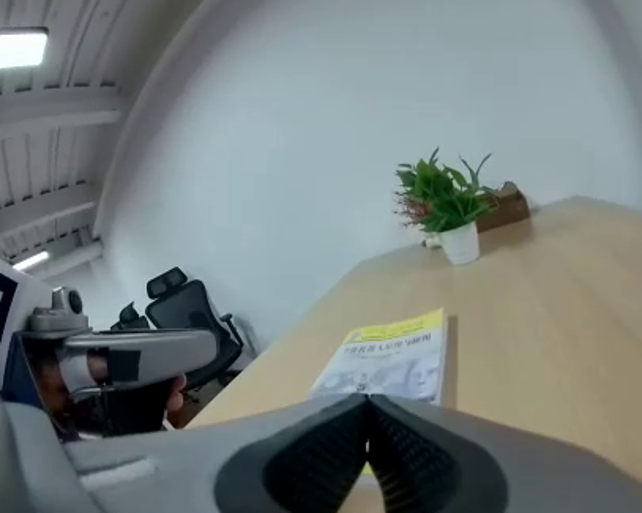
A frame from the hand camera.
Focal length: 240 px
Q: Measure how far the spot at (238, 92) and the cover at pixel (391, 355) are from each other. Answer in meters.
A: 1.558m
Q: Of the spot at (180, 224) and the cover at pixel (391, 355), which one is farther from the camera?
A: The spot at (180, 224)
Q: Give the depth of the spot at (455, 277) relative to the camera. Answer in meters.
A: 0.482m
